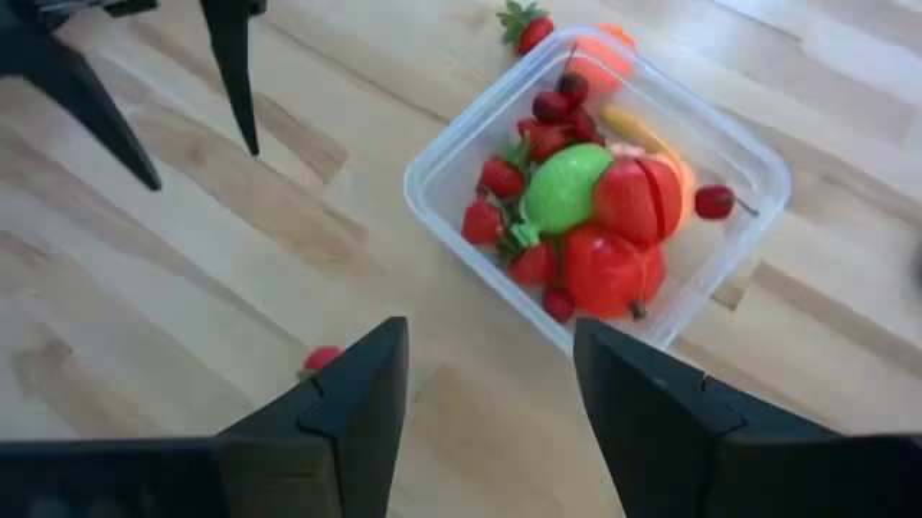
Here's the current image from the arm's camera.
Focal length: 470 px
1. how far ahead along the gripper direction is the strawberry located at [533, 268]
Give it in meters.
0.172 meters
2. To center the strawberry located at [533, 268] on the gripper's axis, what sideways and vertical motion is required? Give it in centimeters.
right by 3.4 centimeters and down by 5.2 centimeters
